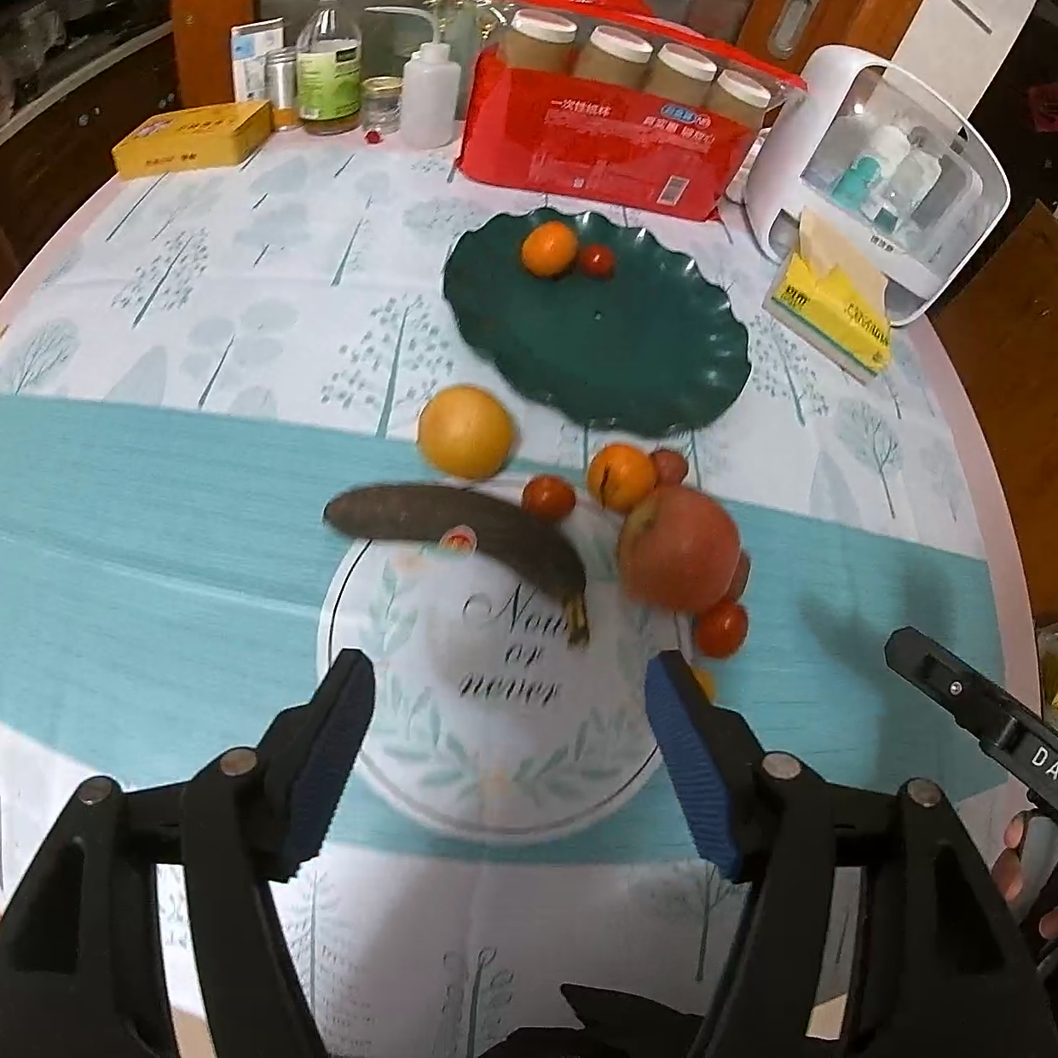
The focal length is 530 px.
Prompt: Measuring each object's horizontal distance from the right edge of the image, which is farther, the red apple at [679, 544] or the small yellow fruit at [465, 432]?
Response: The small yellow fruit

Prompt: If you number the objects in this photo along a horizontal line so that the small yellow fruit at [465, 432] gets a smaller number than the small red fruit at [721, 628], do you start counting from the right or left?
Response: Left

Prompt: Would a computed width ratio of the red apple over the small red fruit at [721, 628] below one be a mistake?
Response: Yes

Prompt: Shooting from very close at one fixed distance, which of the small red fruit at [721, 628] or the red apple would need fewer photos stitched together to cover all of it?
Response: The small red fruit

